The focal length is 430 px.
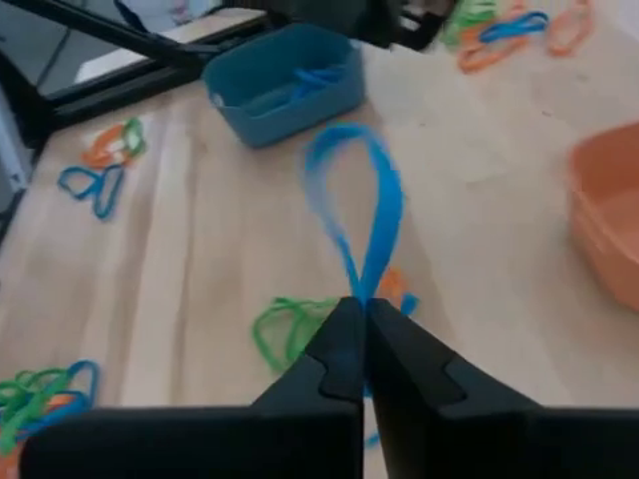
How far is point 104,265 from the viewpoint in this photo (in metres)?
0.40

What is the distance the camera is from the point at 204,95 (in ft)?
1.75

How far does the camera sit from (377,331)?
0.09 m

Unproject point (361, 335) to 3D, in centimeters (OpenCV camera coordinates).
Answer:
(0.8, 1.9, 8.3)

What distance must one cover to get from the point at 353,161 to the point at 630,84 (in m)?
0.23

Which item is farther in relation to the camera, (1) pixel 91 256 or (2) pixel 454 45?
(2) pixel 454 45

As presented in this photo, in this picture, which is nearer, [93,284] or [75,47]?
[93,284]

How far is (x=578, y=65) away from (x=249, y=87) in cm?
31.8

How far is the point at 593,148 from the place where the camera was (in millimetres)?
250

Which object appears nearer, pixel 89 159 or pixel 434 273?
pixel 434 273

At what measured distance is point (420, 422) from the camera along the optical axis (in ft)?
0.21

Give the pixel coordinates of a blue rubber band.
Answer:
(358,218)

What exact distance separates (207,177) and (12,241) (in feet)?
0.75

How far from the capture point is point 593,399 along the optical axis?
22.1cm

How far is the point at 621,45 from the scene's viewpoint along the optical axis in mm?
371

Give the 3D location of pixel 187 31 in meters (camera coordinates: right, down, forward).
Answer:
(-0.199, -0.314, 0.652)

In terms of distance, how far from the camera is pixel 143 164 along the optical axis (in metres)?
0.48

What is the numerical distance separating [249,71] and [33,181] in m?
0.30

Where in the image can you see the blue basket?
[286,81]
